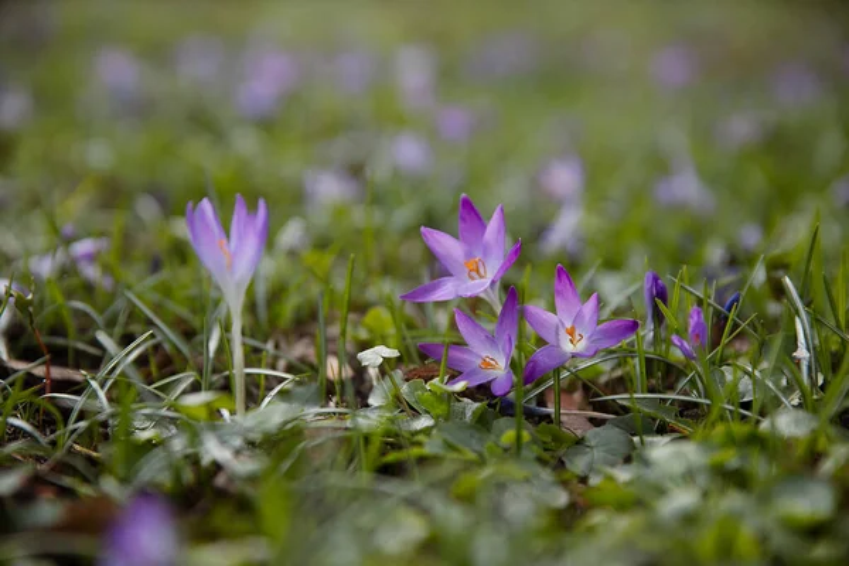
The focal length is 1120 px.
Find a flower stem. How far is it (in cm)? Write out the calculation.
Location: (238, 361)
Edges: (235, 310), (241, 415)
Size in the image = sqrt((241 - 235)^2 + (415 - 310)^2) = 105 px
Actual size: about 4.6 cm
Depth = focal length * actual size / size in the image = 1120 * 4.6 / 105 = 49.1 cm
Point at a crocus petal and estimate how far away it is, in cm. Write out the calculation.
Location: (248, 241)
Edges: (241, 286), (261, 198)
Size in the image = sqrt((261 - 241)^2 + (286 - 198)^2) = 90 px
Actual size: about 3.9 cm
Depth = focal length * actual size / size in the image = 1120 * 3.9 / 90 = 48.5 cm
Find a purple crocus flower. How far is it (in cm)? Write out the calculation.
Location: (467, 256)
Edges: (423, 302), (503, 207)
Size in the image = sqrt((503 - 423)^2 + (302 - 207)^2) = 124 px
Actual size: about 5.6 cm
Depth = focal length * actual size / size in the image = 1120 * 5.6 / 124 = 50.6 cm
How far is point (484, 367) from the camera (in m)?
0.507
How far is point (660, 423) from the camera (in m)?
0.523
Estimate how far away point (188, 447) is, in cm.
46.8
